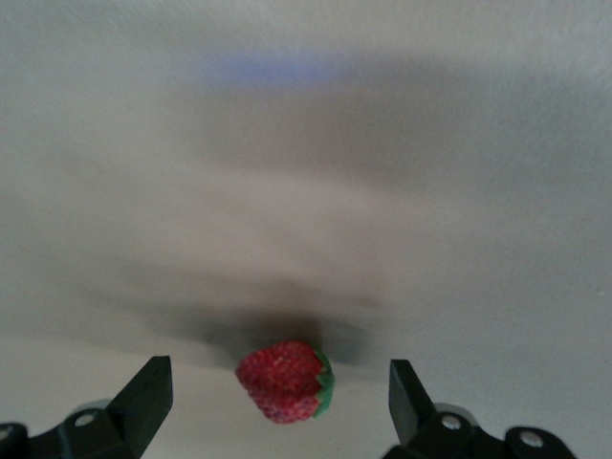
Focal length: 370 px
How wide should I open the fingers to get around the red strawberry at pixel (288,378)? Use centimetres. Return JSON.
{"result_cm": 3}
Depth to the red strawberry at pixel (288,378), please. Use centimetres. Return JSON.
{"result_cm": 14}
